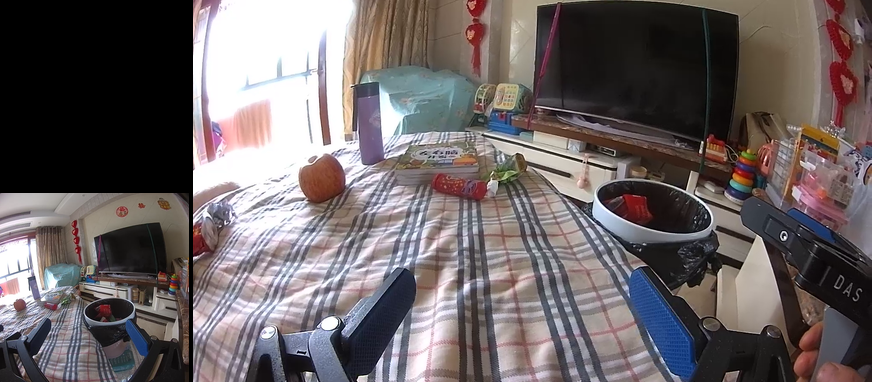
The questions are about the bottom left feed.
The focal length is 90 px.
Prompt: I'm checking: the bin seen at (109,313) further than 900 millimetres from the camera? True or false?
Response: false

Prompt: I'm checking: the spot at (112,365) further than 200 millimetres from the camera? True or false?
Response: true

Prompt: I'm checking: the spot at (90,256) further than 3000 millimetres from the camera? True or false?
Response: false

